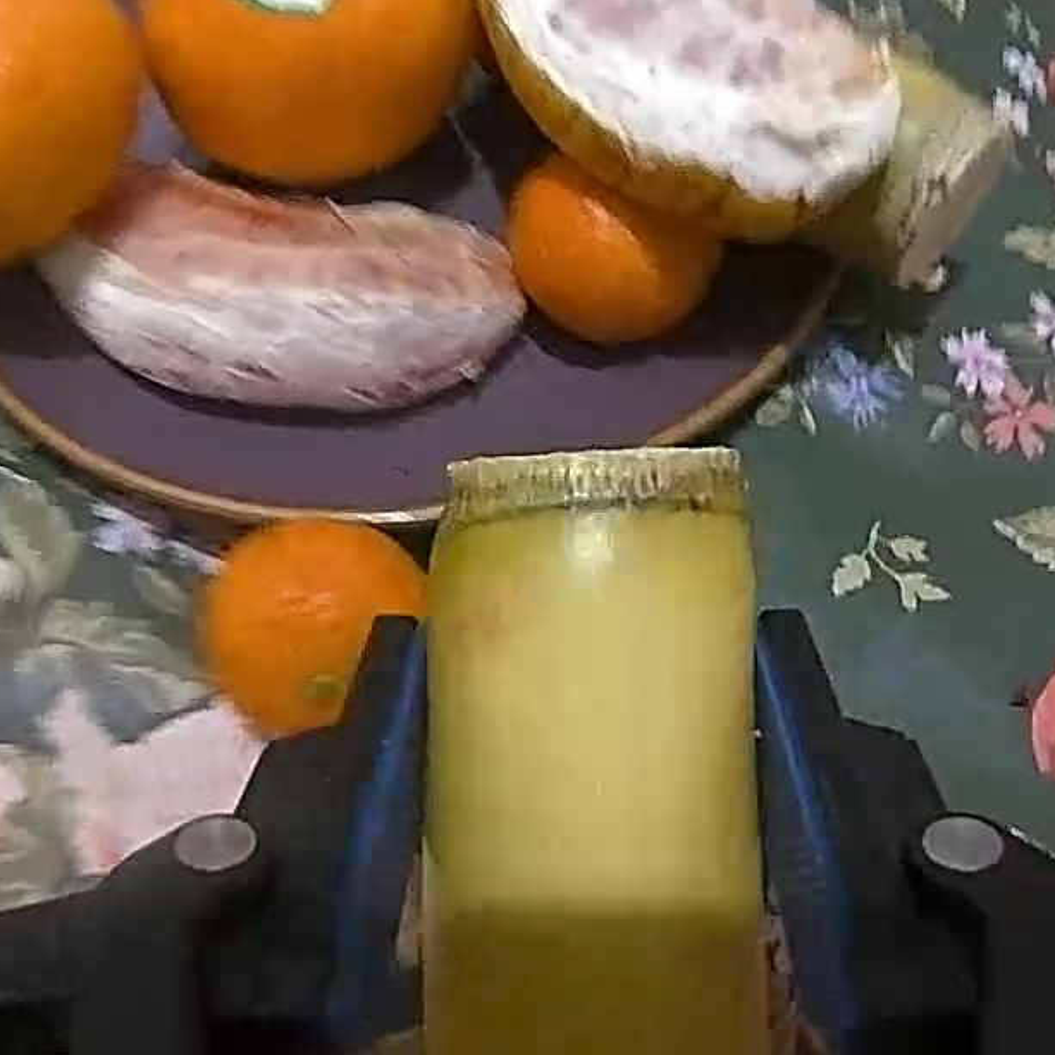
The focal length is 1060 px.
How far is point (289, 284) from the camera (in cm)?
16.2
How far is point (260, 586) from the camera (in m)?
0.134
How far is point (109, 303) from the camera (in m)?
0.165
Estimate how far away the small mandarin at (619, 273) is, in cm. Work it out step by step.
Real size ~ 3.6 cm
Endpoints: (506, 211), (692, 313)
Apparent size = sqrt((692 - 506)**2 + (313 - 211)**2) = 212 px
Depth = focal length * real size / apparent size = 1060 * 3.6 / 212 = 18.0 cm
